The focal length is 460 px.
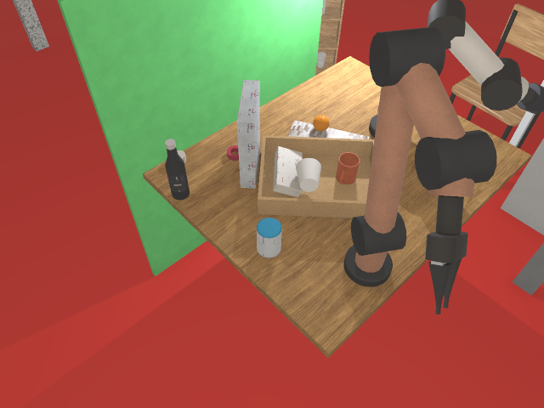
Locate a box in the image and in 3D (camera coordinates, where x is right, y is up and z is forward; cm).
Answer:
(286, 172), at (5.0, 10.7, 154.5)

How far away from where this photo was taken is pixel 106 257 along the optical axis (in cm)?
247.8

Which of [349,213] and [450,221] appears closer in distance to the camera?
[450,221]

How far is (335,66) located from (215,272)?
1195mm

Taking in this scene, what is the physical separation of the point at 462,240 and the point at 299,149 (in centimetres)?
83.8

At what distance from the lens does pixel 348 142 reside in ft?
5.336

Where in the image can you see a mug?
(345, 172)

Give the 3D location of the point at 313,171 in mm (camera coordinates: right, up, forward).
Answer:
(132, 105, 1472)

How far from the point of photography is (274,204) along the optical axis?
145.5 centimetres

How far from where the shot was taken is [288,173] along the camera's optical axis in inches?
60.72

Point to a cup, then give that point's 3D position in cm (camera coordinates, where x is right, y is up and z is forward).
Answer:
(308, 173), at (11.8, 9.6, 146.3)

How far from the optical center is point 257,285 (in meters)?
1.329

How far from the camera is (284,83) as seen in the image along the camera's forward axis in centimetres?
222.1

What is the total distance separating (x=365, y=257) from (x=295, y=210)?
29.9 cm

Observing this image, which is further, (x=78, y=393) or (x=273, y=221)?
(x=78, y=393)

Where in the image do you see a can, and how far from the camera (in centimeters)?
(269, 237), 130.6 centimeters

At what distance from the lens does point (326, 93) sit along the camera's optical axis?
1.921 metres

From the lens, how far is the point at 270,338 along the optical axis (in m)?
2.194

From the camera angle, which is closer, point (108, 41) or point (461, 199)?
point (461, 199)

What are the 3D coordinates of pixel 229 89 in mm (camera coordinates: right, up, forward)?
(-184, 491, 1972)

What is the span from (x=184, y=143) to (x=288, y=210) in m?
0.714
